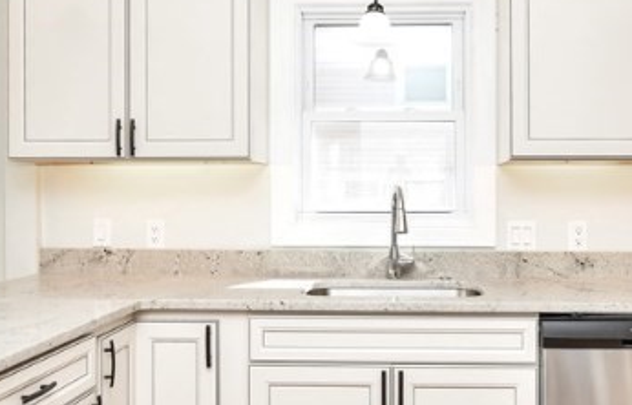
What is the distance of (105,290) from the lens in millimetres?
2662

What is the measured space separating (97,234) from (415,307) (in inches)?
56.1

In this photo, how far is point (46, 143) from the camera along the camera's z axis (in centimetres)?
285

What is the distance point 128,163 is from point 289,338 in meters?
1.06

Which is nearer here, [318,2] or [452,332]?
[452,332]

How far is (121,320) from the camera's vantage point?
2.37m

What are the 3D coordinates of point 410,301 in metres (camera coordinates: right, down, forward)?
(0.29, 0.31, 2.37)

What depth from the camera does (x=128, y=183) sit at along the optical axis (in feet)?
10.4

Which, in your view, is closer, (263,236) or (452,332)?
(452,332)

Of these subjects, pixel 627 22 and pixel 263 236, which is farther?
pixel 263 236

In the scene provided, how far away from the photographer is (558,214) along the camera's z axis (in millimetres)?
2979

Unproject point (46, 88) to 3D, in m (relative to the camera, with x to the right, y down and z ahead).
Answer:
(-0.94, -0.40, 2.85)

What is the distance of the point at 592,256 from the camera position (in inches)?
116

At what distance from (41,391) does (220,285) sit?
102 cm

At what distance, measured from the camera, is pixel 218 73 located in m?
2.79

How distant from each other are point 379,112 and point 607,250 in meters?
1.04

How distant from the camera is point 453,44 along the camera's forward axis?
3.08 metres

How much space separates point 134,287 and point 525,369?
1.35 m

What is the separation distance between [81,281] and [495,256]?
1.57 meters

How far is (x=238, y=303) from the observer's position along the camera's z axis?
244cm

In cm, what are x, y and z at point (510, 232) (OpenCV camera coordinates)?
(76, 12, 299)
